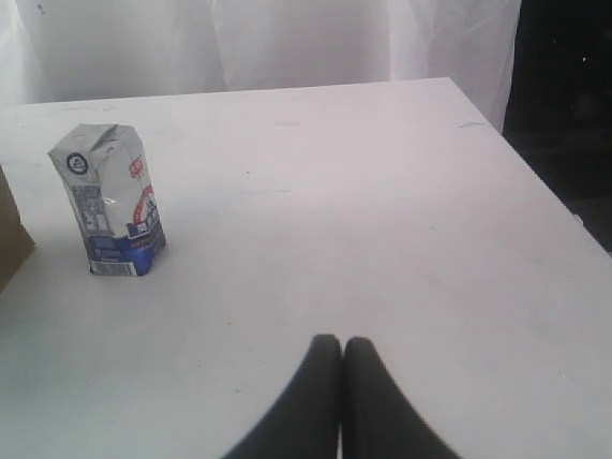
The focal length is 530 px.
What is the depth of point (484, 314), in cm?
34.8
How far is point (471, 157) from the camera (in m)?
0.528
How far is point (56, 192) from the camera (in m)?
0.510
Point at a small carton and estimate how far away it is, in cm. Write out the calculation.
Location: (99, 160)
Edge pixels: (87, 125), (141, 275)
Span in pixels = sqrt((141 - 87)^2 + (275 - 125)^2) = 159 px
True span: about 11.3 cm
Depth = focal length * true span / span in pixels = 530 * 11.3 / 159 = 37.7 cm
